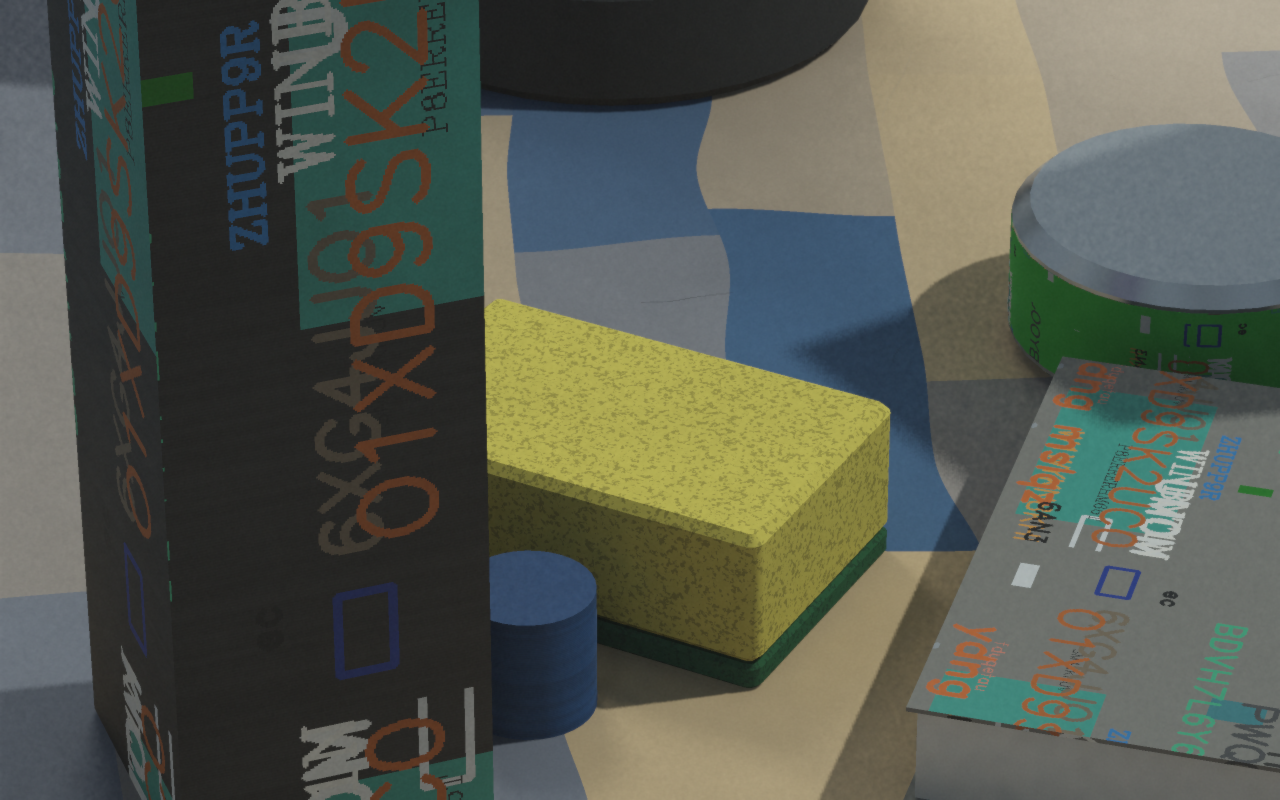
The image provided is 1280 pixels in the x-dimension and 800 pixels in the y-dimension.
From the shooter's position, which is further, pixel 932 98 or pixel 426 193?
pixel 932 98

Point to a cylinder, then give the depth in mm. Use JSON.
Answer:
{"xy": [542, 644], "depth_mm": 1030}

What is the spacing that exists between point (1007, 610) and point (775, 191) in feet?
0.744

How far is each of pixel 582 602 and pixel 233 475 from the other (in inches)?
4.19

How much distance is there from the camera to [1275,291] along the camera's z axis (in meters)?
1.133

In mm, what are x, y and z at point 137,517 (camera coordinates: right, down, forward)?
(-96, 22, 976)

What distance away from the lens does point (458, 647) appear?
0.992m

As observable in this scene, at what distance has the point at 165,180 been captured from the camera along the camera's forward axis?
91.8 centimetres

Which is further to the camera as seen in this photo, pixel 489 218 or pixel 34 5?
pixel 34 5

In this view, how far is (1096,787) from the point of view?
1008 millimetres

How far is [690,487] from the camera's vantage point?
1055 mm

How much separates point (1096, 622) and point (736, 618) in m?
0.074

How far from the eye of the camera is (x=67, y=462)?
113.5cm

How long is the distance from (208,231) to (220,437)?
0.044 m

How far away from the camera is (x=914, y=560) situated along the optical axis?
3.608ft

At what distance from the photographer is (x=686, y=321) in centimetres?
118.8

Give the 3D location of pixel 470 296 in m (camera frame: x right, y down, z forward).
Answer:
(-0.032, -0.019, 0.954)

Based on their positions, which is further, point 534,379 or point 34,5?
point 34,5
